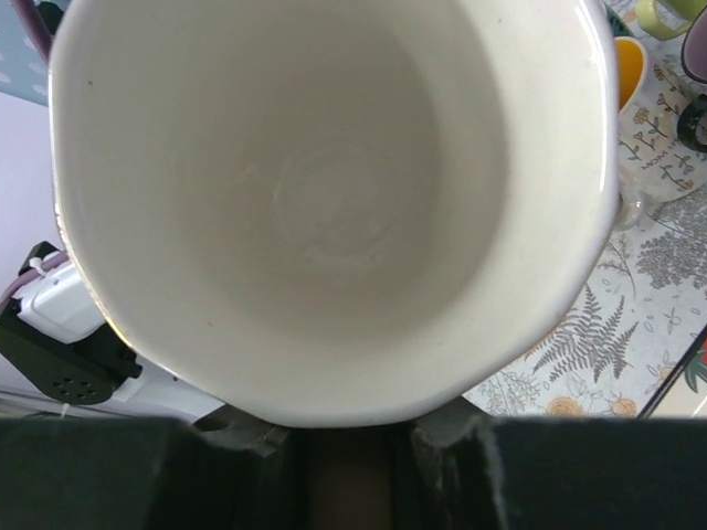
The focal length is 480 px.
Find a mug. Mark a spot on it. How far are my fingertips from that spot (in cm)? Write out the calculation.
Where the fingertips would meet: pixel (351, 329), depth ≈ 14.9 cm
Mug: pixel (322, 200), depth ≈ 13.4 cm
Forward = object depth − fingertip depth = 13.4 − 14.9 = -1.5 cm
Right of the fingertips ≈ -0.8 cm
Down from the fingertips ≈ -3.8 cm
Straight-line distance = √(forward² + right² + down²) = √((-1.5)² + (-0.8)² + (-3.8)²) = 4.2 cm
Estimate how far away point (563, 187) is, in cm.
9.0
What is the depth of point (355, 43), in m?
0.11
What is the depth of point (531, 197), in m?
0.10
